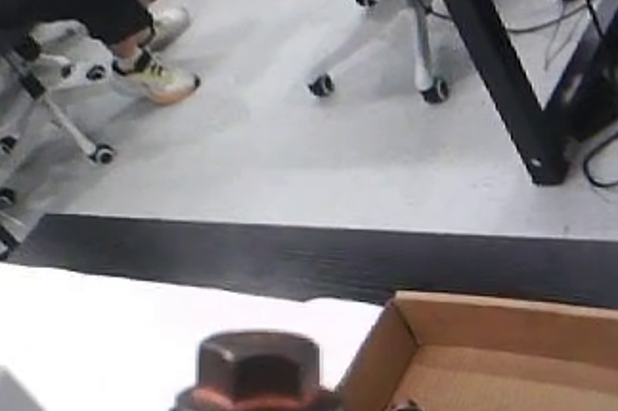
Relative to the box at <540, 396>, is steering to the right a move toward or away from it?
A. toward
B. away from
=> A. toward
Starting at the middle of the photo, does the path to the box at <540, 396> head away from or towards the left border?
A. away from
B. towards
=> A. away from
